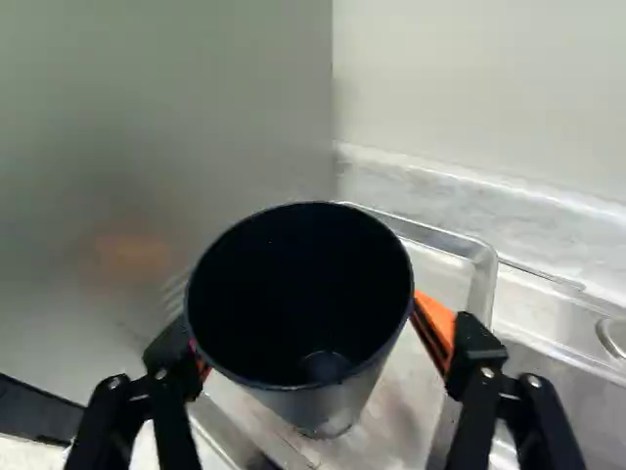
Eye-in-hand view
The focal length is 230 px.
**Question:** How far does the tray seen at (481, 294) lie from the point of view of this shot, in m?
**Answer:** Approximately 0.252 meters.

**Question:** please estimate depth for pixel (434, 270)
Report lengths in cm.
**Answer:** Approximately 30.5 centimeters.

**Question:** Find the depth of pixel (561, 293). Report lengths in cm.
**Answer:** Approximately 27.6 centimeters.

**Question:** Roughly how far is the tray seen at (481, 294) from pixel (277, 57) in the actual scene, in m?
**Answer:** Approximately 0.303 meters.

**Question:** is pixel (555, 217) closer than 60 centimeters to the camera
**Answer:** Yes.

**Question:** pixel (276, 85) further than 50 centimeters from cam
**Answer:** No.

